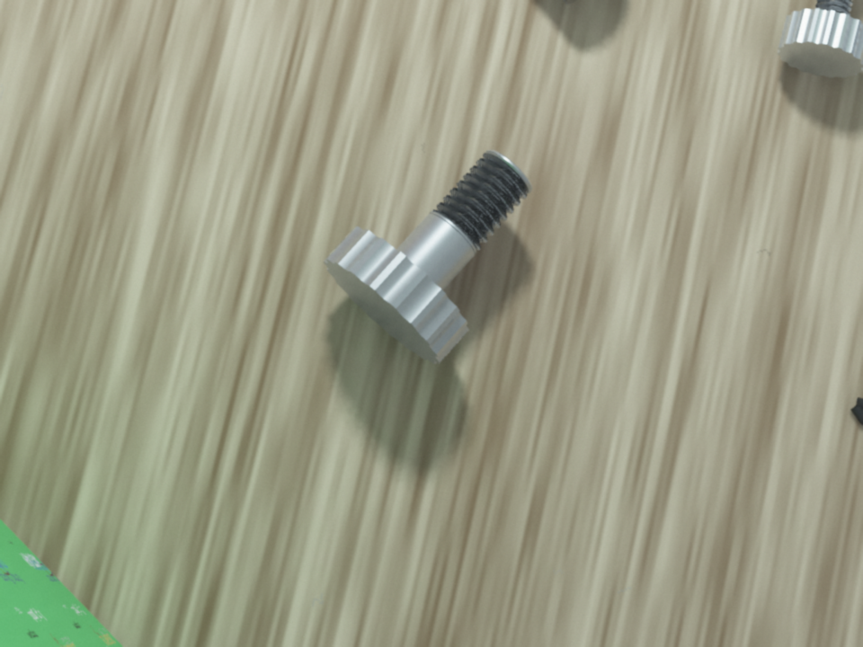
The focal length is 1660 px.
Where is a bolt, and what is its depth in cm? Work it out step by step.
Position in the image: (429, 259)
Edge pixels: (374, 320), (513, 163)
Apparent size = sqrt((513 - 374)^2 + (320 - 163)^2) = 210 px
True size ≈ 6.6 cm
Depth = focal length * true size / apparent size = 1660 * 6.6 / 210 = 52.2 cm
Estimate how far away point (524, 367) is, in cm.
53.9
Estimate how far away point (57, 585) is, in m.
0.500
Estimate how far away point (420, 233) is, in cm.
51.2
